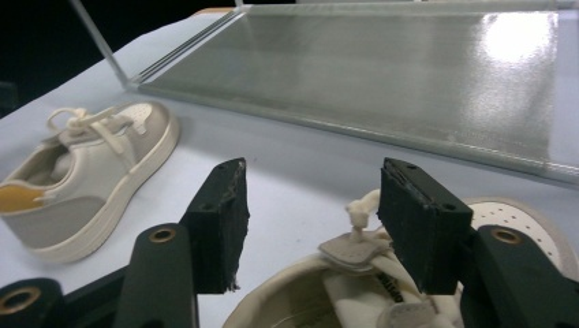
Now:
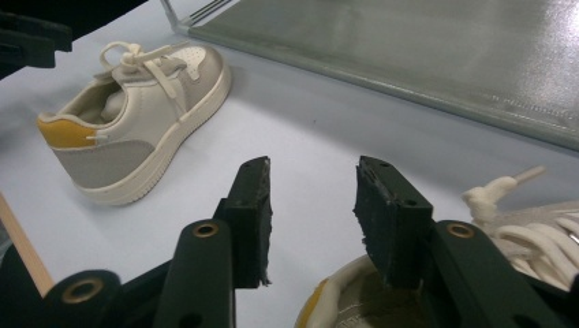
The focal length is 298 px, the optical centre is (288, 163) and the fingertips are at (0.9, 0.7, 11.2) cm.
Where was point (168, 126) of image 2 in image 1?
[118, 179]
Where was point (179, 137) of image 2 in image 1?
[130, 188]
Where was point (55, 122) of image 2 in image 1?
[2, 188]
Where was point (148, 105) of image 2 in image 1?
[96, 163]
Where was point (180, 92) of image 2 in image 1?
[128, 146]
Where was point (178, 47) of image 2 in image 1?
[123, 106]
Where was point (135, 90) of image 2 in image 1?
[82, 150]
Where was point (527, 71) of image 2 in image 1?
[465, 104]
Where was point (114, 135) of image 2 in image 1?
[62, 194]
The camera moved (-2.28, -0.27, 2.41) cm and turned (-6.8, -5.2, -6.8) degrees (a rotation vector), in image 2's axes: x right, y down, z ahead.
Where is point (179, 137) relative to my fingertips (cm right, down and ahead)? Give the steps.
In image 1: (130, 188)
Lens distortion: small
Corrected for the turn = (130, 188) rotated by (6.8, 5.2, 6.8) degrees = (163, 136)
Shift in x = 163 − 179 = -16 px
Pixels from centre = 163 − 288 = -125 px
Depth = (focal length × move right − pixels from centre × move ahead) / shift = (298 × (-2.28) − (-125) × 2.41) / (-16) = (-679.44 − (-301.25)) / (-16) = -378.19 / (-16) = 23.6 cm
Right of the camera = (x − centre x) × depth / focal length = (179 − 288) × 23.6 / 298 = -8.6 cm
Down from the camera = (y − centre y) × depth / focal length = (137 − 163) × 23.6 / 298 = -2.1 cm
From the fingertips = (right, down, depth) − fingertips = (-8.6, -2.1, 23.6) − (0.9, 0.7, 11.2) = (-9.5, -2.8, 12.4) cm
Between the fingers? no
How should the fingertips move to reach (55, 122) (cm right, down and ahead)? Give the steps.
In image 1: (2, 188)
Lens distortion: small
Corrected for the turn = (2, 188) rotated by (6.8, 5.2, 6.8) degrees = (50, 122)
Shift in x = 50 − 55 = -5 px, too small to triangulate
Depth by eye ≈ 17.5 cm
Right of the camera ≈ -13.9 cm
Down from the camera ≈ -2.5 cm
From the fingertips = (right, down, depth) − fingertips = (-13.9, -2.5, 17.5) − (0.9, 0.7, 11.2) = (-14.8, -3.2, 6.3) cm
Between the fingers? no
